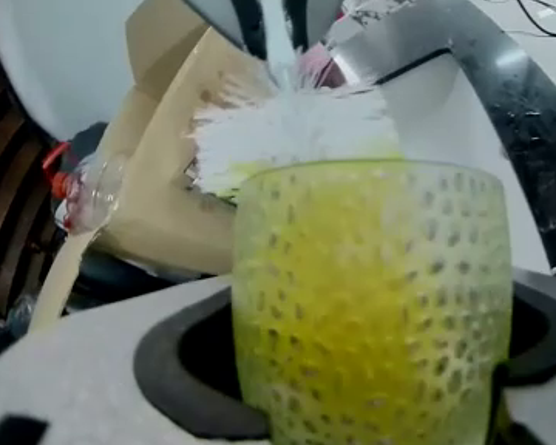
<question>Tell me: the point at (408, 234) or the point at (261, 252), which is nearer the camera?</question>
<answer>the point at (408, 234)</answer>
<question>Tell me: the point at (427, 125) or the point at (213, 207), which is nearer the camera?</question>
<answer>the point at (427, 125)</answer>
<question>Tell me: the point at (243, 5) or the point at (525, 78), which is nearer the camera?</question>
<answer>the point at (243, 5)</answer>
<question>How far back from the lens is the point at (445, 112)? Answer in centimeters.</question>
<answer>approx. 23.1 centimeters</answer>
